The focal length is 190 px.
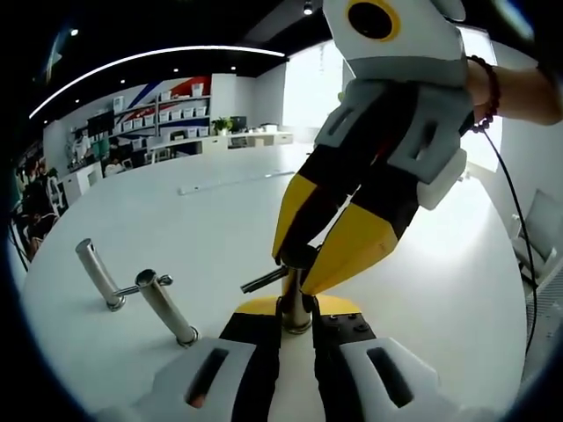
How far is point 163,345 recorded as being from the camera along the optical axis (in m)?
0.08

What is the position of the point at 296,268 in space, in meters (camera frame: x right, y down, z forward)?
(0.002, 0.026, 0.088)

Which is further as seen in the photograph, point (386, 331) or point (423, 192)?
point (386, 331)

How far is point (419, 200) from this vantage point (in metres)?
0.07

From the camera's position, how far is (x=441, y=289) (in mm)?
135

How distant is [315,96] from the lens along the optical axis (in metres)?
3.12

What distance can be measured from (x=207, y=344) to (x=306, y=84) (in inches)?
165.51

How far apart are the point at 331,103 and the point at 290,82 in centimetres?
142.5

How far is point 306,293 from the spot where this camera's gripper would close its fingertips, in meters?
0.04

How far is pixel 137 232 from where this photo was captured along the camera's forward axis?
0.664 feet

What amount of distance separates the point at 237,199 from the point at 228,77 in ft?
18.36

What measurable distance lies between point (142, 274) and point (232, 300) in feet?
0.27

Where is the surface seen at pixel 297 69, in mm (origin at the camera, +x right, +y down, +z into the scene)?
(122, -3235, 3262)

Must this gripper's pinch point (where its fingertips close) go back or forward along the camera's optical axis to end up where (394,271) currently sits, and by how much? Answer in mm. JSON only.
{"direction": "forward", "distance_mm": 51}

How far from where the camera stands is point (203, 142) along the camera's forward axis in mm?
2338

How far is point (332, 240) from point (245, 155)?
2.460ft

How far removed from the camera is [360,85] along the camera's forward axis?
95 millimetres

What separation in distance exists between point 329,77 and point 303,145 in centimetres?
275.2

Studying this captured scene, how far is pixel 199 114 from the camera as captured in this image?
3900 millimetres

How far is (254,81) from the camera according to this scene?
4513 millimetres

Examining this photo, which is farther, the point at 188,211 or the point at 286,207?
the point at 188,211

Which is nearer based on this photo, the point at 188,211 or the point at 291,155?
the point at 188,211

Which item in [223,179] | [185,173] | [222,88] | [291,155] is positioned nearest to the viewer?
[223,179]

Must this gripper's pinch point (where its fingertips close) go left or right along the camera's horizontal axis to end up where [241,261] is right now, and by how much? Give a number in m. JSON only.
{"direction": "left", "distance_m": 0.054}

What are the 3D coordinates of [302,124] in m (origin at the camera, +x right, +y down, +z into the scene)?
(0.209, -1.904, 3.630)

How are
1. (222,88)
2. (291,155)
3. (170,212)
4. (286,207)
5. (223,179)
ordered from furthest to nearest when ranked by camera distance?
1. (222,88)
2. (291,155)
3. (223,179)
4. (170,212)
5. (286,207)

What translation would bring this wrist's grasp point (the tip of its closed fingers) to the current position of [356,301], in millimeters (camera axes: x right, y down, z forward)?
(50, 14, 21)
